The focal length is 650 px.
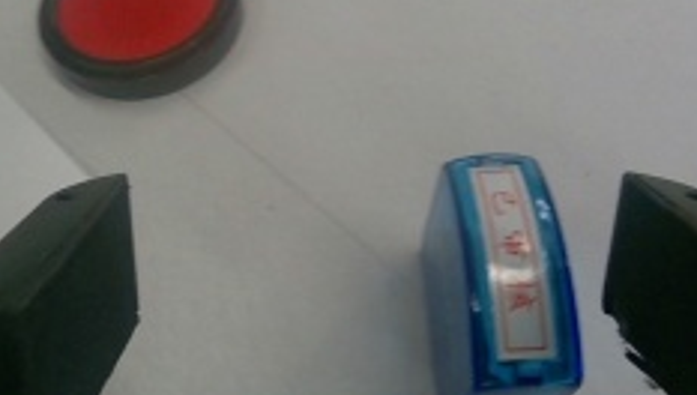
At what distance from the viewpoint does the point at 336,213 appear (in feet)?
0.62

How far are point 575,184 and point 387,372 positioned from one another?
0.08 meters

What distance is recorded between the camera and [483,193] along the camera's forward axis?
0.13 metres

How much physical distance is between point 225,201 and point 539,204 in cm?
9.8

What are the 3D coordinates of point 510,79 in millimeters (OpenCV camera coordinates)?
(51, -38, 209)

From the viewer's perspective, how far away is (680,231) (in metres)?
0.09

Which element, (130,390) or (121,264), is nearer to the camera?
(121,264)

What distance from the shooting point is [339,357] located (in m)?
0.17

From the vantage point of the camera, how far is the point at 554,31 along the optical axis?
8.53 inches

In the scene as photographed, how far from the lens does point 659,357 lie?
9.2 cm

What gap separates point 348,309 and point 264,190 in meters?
0.04

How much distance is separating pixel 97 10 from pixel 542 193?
0.16m

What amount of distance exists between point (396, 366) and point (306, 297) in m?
0.03

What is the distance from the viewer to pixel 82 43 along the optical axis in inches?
8.10

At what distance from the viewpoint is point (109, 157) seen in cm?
20.0

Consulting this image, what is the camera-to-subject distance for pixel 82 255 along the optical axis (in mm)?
77

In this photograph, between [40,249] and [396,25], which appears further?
[396,25]

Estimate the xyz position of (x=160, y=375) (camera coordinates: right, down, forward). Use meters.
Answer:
(-0.050, 0.047, 0.170)

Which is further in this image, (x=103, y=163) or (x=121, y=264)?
(x=103, y=163)

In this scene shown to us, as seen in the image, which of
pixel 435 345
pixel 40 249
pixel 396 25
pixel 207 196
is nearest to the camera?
pixel 40 249

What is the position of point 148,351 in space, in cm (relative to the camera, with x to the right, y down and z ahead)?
(-5.4, 4.1, 17.3)

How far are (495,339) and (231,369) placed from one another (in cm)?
8.0

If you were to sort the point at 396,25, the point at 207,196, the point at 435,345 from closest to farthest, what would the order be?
the point at 435,345 → the point at 207,196 → the point at 396,25
